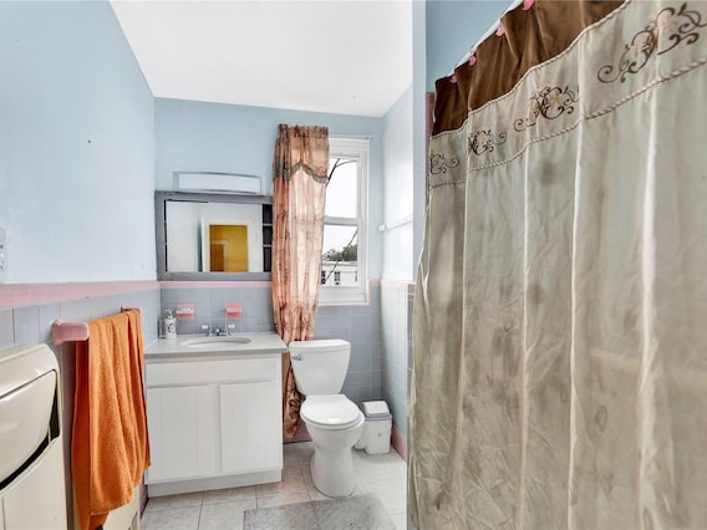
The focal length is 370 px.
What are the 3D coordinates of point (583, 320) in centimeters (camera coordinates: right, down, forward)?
(38, 9, 60)

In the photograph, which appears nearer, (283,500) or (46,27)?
(46,27)

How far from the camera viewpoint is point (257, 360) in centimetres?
222

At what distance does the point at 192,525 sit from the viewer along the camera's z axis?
1.94 metres

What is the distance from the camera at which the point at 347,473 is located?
217cm

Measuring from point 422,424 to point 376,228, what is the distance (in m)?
2.00

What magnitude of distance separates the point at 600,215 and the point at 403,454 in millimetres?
2384

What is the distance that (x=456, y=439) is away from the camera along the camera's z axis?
3.43ft

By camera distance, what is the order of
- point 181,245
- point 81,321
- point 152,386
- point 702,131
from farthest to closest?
point 181,245 > point 152,386 > point 81,321 > point 702,131

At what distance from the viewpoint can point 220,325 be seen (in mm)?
2714

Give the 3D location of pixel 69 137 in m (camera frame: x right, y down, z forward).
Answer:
(-1.00, -0.45, 1.32)

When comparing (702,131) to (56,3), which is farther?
(56,3)

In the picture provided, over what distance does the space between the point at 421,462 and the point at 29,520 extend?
0.95 m

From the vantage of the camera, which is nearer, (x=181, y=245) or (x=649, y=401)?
(x=649, y=401)

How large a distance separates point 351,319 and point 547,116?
2356 mm

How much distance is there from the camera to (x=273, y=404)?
223 centimetres

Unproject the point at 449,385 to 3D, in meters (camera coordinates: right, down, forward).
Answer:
(0.29, 0.35, 1.07)

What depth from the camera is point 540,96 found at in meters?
0.72

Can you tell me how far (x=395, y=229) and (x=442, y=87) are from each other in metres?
1.60

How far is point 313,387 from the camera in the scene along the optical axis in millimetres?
2577

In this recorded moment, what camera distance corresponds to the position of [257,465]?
7.23ft

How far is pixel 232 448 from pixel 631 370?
7.20 ft

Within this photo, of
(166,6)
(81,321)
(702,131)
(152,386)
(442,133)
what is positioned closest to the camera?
(702,131)
